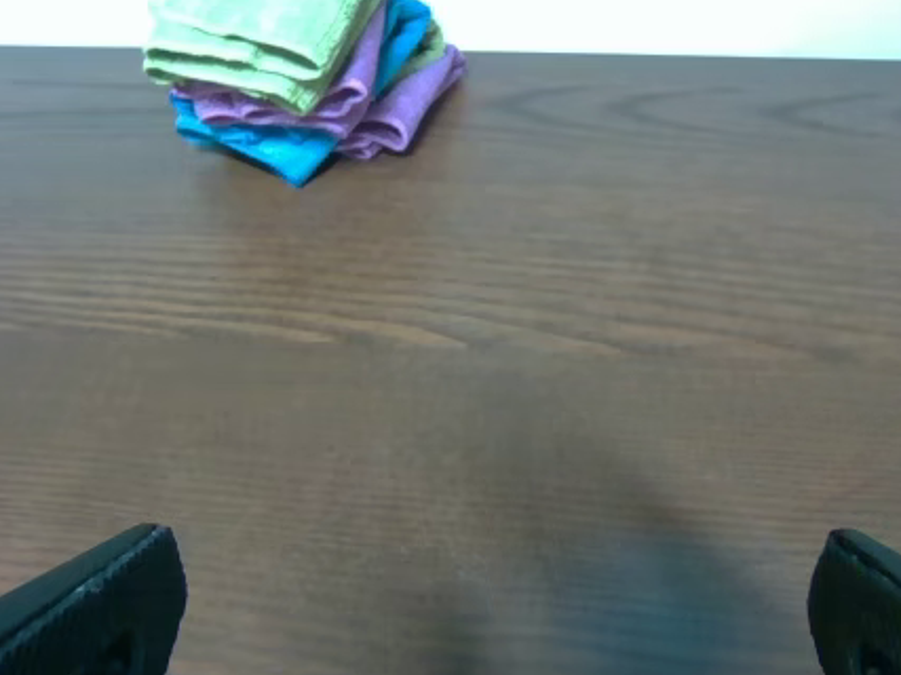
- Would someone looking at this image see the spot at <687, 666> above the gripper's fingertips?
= no
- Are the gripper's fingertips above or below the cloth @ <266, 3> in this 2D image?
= below
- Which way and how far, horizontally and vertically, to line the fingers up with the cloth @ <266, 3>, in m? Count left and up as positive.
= [0.121, 0.064]
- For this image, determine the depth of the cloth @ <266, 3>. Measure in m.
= 0.366
